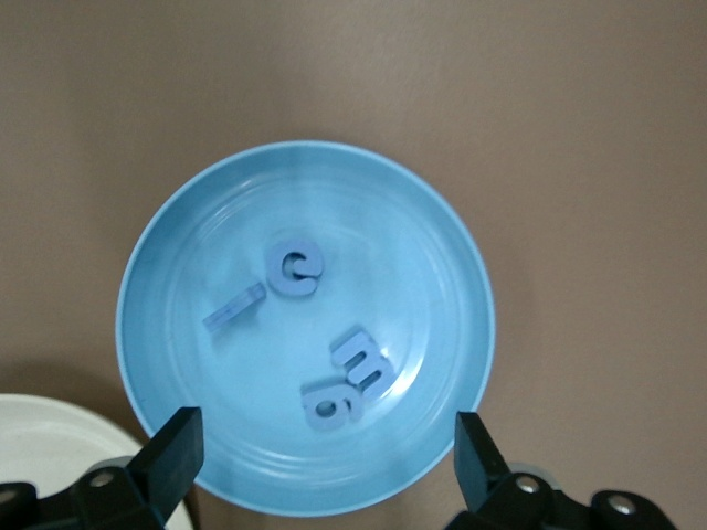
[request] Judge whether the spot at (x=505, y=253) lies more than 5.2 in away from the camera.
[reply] Yes.
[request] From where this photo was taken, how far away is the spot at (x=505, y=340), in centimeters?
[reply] I'd say 25 cm.
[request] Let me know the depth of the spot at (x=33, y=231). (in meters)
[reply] Maybe 0.24 m.
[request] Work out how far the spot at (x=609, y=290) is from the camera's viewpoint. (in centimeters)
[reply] Depth: 25 cm.
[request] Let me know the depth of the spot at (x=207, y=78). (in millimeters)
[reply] Looks like 242 mm.
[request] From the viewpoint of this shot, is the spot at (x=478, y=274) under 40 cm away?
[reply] Yes.
